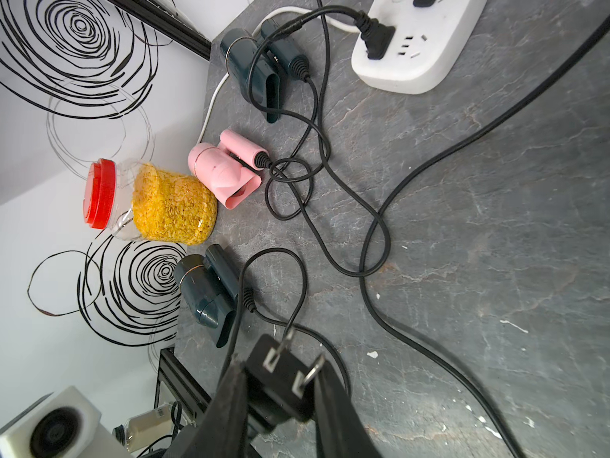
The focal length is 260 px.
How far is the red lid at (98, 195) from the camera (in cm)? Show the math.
True span ~ 10.3 cm
Opposite edges: (93, 227), (105, 159)
Span in the image = sqrt((105 - 93)**2 + (227 - 159)**2) = 69 px
Distance from the camera = focal length * true span / span in the image = 260 * 10.3 / 69 = 38.8 cm
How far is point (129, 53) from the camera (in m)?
0.57
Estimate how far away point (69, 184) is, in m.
0.51
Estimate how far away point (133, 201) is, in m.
0.46
